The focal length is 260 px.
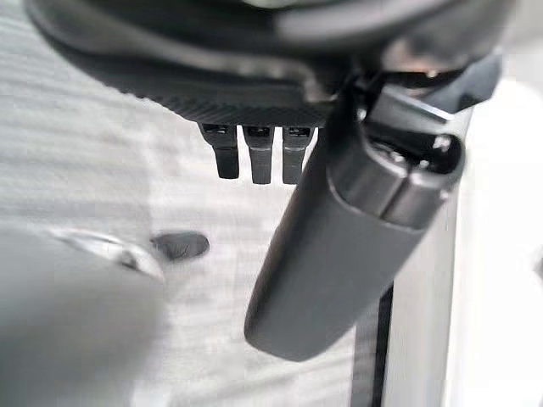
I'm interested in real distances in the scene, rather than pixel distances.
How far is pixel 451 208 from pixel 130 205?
67.1 cm

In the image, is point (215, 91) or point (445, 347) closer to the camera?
point (215, 91)

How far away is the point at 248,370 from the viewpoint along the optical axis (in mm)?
662

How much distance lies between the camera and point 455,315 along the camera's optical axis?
0.506 m

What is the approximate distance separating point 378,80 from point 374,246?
0.032 m

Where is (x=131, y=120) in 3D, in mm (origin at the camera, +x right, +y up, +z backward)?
(-317, 193, -539)

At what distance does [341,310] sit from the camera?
0.062m

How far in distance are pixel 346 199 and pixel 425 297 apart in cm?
62.9

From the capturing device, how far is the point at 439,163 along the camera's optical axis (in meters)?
0.048

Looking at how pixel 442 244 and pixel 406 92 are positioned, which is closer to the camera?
pixel 406 92

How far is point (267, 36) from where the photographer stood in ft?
0.146

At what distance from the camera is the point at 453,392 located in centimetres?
49.2

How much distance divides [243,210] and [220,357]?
1.184 ft

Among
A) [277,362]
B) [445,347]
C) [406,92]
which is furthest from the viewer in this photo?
[277,362]

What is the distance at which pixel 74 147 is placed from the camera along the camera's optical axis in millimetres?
504

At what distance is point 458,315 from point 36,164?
0.858 m

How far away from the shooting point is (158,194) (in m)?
0.553

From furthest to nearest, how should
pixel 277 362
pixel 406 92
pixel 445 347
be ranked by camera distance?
pixel 277 362
pixel 445 347
pixel 406 92

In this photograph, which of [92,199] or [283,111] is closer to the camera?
[283,111]

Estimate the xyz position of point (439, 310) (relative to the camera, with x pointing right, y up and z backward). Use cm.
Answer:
(32.1, -20.2, -53.4)

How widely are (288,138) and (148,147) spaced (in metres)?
0.532

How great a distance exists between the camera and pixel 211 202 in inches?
23.61

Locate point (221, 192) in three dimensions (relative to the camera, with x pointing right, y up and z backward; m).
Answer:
(-0.149, 0.050, -0.610)
